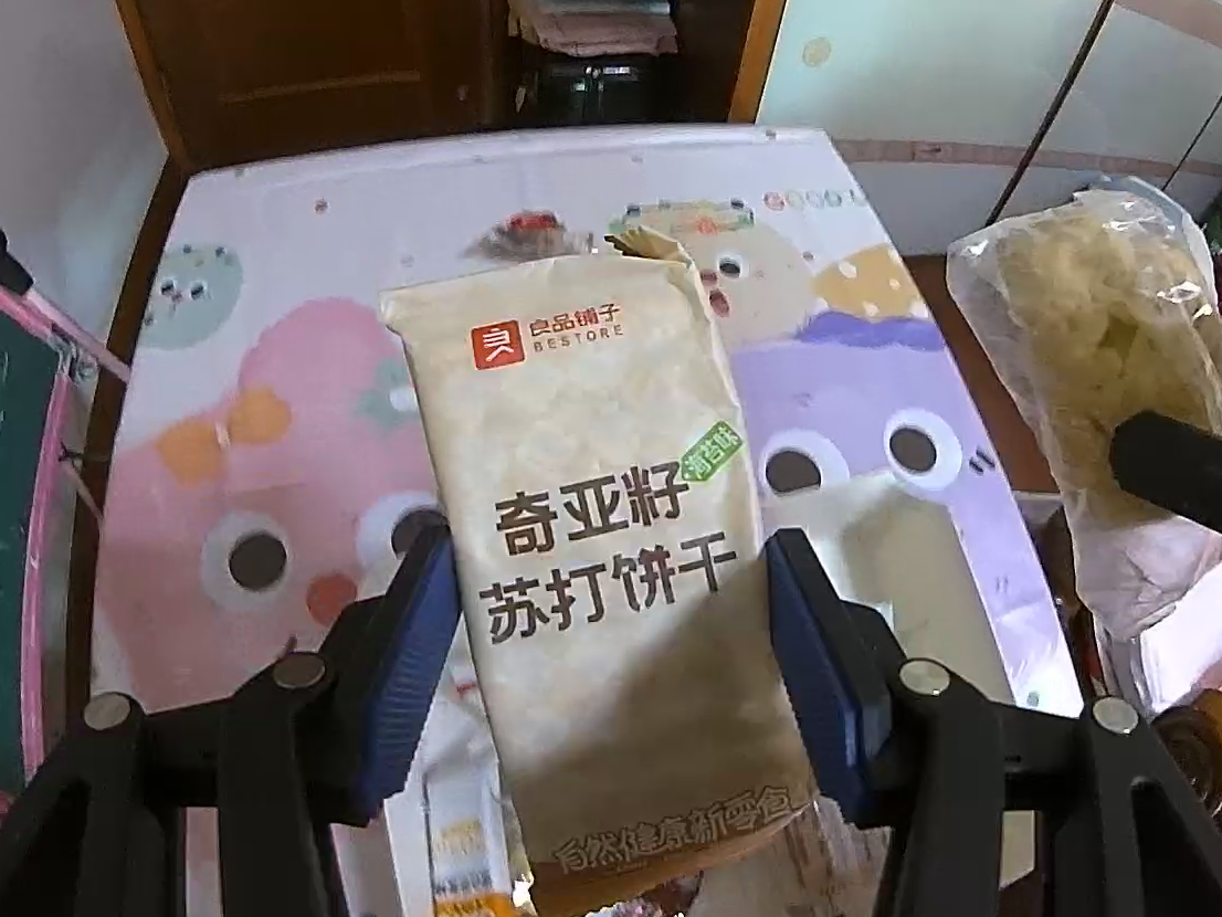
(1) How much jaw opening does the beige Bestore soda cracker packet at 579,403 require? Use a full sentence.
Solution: The real width of the beige Bestore soda cracker packet at 579,403 is roughly 0.052 metres.
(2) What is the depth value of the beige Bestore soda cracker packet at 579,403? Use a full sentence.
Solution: The beige Bestore soda cracker packet at 579,403 appears at a camera distance of 0.117 metres.
